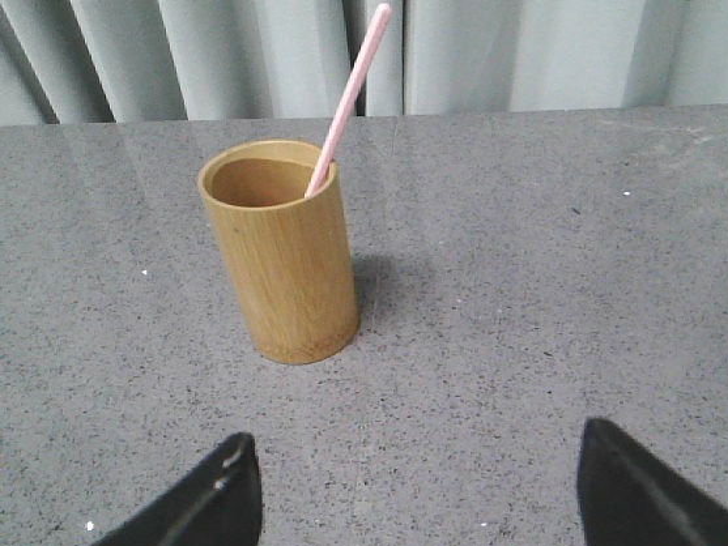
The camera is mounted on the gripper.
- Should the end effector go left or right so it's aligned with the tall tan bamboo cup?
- left
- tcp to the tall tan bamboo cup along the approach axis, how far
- 25.6 cm
